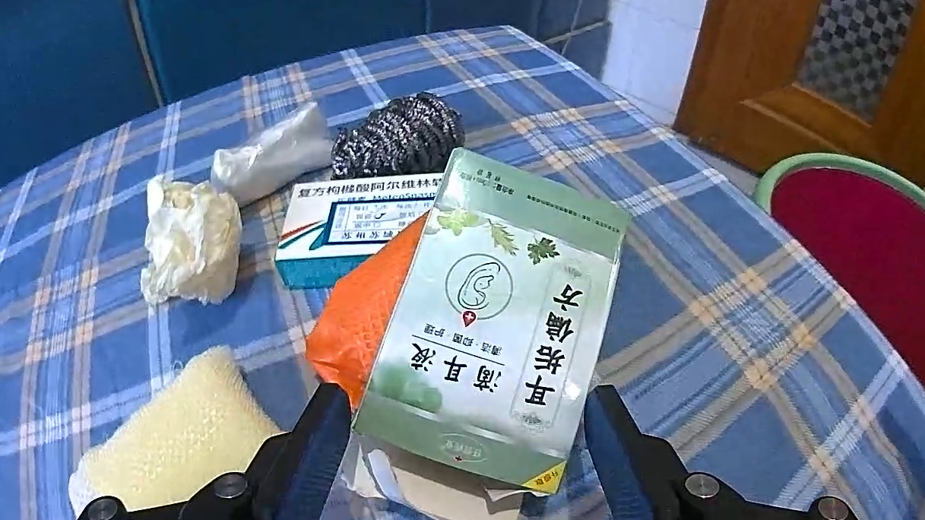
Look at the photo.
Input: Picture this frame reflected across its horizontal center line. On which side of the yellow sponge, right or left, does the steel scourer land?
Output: right
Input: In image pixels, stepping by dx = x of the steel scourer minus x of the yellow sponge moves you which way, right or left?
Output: right
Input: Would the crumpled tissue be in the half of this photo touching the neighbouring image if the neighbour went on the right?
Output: no
